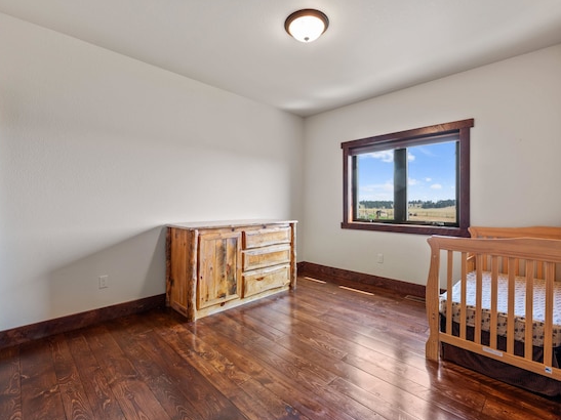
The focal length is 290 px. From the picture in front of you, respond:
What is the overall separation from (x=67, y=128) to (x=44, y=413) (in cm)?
205

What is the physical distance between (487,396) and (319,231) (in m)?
2.92

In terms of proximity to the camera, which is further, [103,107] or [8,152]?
[103,107]

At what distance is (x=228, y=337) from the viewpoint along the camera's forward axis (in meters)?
2.33

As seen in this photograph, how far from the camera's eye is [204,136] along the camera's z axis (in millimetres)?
3314

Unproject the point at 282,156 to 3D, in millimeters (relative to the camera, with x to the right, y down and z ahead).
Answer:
(36, -802, 4236)

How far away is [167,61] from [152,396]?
9.20ft

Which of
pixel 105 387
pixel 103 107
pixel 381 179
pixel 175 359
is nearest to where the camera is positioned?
pixel 105 387

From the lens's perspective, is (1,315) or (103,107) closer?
(1,315)

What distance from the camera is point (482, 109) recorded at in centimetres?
281

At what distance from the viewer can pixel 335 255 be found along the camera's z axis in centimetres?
412

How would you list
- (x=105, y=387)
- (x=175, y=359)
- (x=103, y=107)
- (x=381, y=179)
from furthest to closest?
1. (x=381, y=179)
2. (x=103, y=107)
3. (x=175, y=359)
4. (x=105, y=387)

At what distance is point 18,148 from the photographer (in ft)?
7.25

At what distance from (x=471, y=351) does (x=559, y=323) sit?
1.66 ft

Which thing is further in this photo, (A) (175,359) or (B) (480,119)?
(B) (480,119)

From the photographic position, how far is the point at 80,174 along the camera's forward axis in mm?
2493

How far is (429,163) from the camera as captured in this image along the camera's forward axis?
333 cm

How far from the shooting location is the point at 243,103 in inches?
146

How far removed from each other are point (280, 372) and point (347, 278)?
234 centimetres

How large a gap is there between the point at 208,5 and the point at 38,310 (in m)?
2.67

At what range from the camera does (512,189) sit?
8.73ft

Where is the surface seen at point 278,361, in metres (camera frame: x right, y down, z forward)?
(-0.01, 1.04, 1.96)

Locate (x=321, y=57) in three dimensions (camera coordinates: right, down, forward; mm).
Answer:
(391, -1439, 2676)
